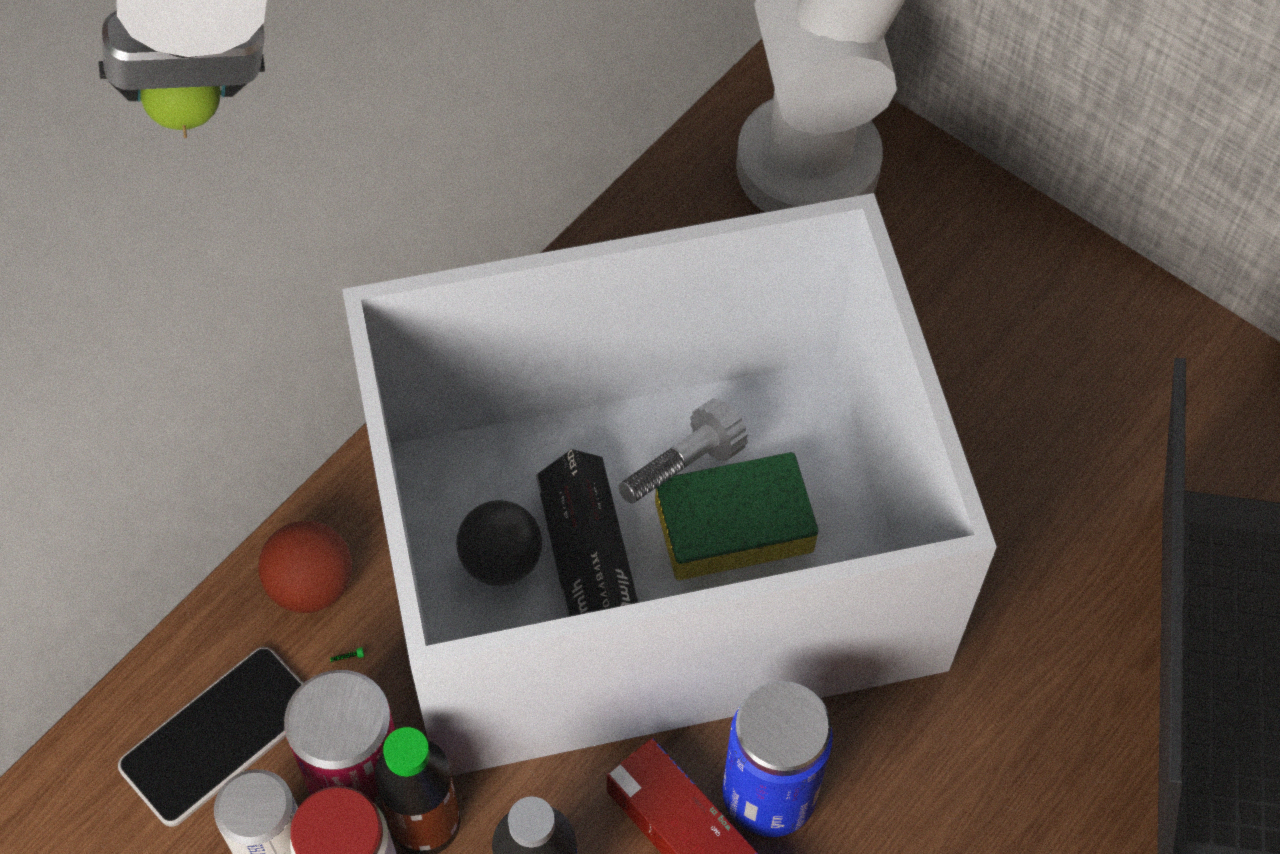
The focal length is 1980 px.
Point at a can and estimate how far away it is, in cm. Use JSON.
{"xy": [338, 731], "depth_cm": 138.5}
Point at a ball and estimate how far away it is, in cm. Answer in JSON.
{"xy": [499, 543], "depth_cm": 150.7}
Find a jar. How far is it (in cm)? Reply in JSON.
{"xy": [776, 758], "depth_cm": 134.3}
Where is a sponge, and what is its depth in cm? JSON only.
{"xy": [736, 516], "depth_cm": 154.9}
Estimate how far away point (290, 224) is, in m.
2.492
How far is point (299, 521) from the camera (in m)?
1.525
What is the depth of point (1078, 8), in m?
1.559
